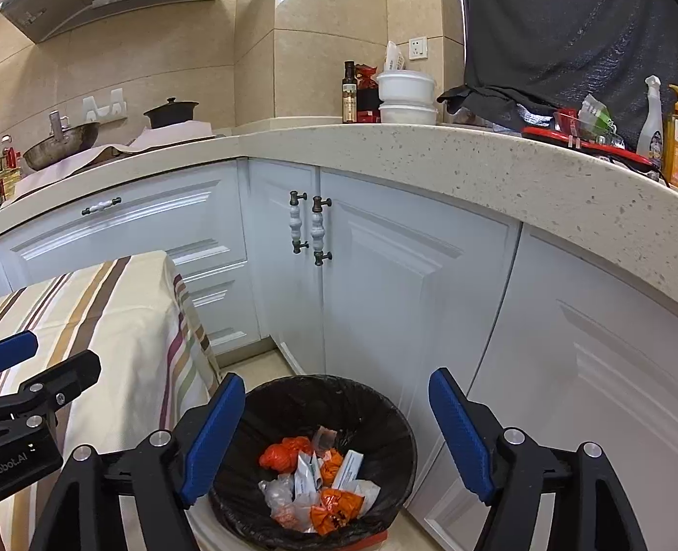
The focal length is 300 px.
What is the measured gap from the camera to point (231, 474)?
316mm

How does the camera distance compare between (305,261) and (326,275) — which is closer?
(326,275)

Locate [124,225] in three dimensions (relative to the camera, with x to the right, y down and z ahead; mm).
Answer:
(-566, -145, 643)

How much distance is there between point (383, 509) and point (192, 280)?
31.16 inches

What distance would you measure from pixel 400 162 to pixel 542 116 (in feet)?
2.045

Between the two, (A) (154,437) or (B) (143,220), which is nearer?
(A) (154,437)

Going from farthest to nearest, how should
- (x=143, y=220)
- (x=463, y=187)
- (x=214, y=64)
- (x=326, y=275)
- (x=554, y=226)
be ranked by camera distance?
1. (x=214, y=64)
2. (x=143, y=220)
3. (x=326, y=275)
4. (x=463, y=187)
5. (x=554, y=226)

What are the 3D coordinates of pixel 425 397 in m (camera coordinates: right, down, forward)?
(0.121, 0.168, 0.381)

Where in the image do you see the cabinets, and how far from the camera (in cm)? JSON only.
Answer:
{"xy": [381, 289], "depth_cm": 41.3}

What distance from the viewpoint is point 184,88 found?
3.253 feet

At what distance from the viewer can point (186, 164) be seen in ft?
2.207

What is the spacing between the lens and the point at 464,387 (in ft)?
1.037

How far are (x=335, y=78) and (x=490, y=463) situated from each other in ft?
3.542

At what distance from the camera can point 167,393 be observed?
0.265 metres

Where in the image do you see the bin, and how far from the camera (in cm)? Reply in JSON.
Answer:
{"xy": [396, 441], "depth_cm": 35.5}

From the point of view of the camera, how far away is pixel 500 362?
265mm

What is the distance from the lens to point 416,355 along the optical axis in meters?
0.380

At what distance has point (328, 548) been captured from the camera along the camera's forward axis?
8.25 inches

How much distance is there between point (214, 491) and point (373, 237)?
0.382 metres
